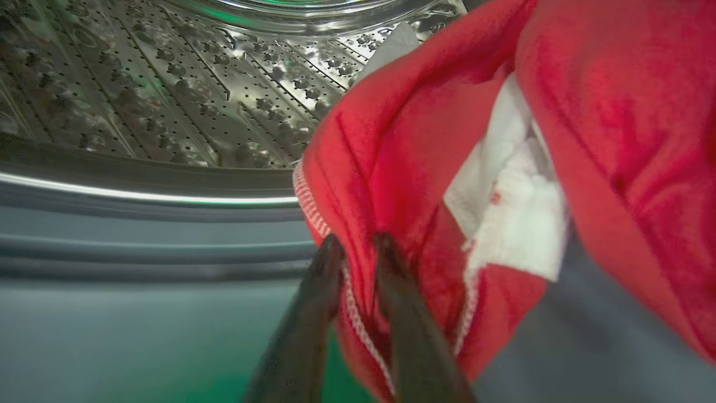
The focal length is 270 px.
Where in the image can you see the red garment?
(403,151)

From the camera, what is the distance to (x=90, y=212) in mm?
105

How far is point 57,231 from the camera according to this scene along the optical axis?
3.91 inches

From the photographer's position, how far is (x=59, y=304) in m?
0.093

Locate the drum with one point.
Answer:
(168, 84)
